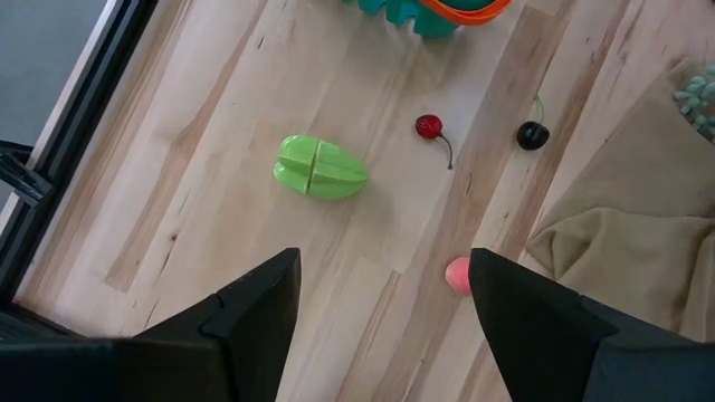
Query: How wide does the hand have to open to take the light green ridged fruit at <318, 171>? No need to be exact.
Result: 5 cm.
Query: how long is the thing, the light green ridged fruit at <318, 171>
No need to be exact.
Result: 7 cm.
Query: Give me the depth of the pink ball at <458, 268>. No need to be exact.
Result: 31 cm.
